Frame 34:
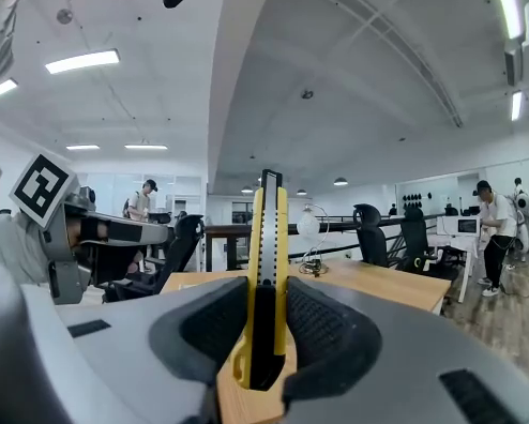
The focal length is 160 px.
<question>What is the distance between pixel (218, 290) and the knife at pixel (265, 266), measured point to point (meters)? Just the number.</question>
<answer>0.03</answer>
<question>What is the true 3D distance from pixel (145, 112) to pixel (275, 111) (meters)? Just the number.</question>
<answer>3.22</answer>
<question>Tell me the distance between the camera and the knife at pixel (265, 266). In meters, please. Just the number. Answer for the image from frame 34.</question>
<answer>0.11</answer>
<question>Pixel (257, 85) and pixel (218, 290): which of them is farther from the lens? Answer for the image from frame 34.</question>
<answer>pixel (257, 85)</answer>
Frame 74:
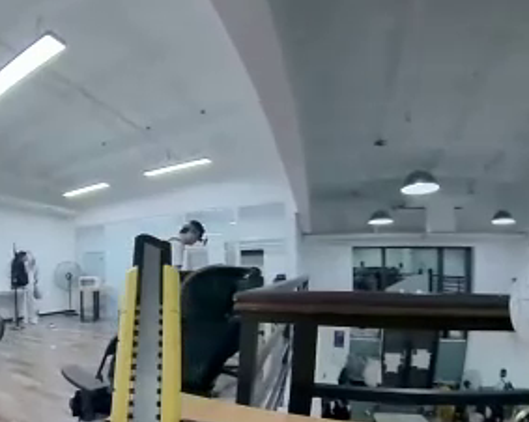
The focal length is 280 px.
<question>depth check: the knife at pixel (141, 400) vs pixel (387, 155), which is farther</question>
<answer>pixel (387, 155)</answer>
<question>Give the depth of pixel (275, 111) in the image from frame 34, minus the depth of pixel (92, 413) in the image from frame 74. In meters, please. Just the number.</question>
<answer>2.37</answer>
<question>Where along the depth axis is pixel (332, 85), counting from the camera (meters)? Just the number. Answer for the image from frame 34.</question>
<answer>2.29</answer>
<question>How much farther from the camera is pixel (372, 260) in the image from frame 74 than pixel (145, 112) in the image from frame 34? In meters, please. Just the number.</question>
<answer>3.63</answer>
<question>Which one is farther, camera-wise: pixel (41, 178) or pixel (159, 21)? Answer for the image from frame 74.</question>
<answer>pixel (41, 178)</answer>
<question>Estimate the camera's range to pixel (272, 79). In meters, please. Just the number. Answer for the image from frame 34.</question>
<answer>2.26</answer>
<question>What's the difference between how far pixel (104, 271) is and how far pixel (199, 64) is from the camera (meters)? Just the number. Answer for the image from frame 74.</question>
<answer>1.33</answer>
